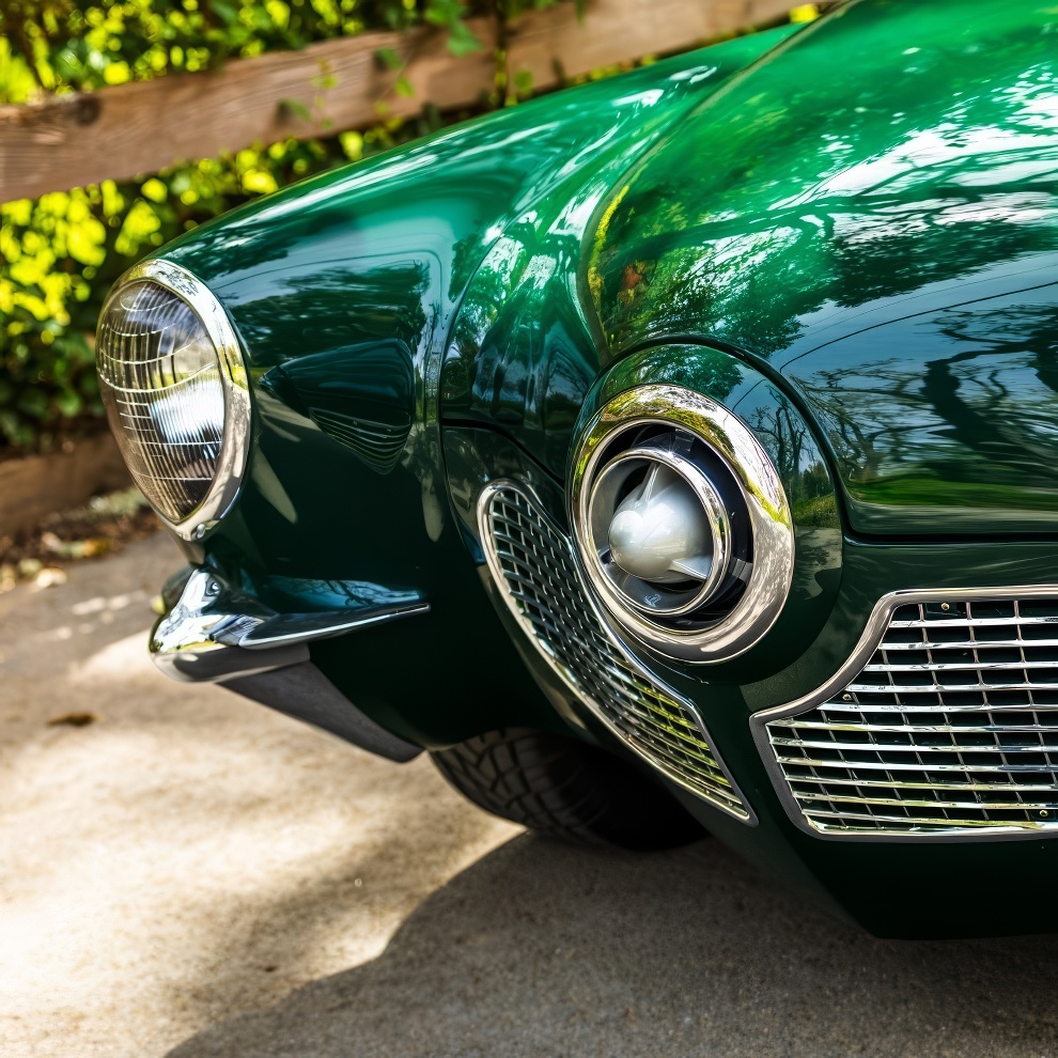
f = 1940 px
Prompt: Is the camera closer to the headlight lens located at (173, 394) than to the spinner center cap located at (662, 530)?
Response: no

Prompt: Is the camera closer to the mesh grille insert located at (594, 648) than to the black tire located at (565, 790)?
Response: yes

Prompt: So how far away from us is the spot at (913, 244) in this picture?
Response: 108.5 cm

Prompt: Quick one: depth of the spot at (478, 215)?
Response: 132.6 cm

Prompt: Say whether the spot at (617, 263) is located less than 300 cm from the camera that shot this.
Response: yes

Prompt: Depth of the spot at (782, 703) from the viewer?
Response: 110.9 cm

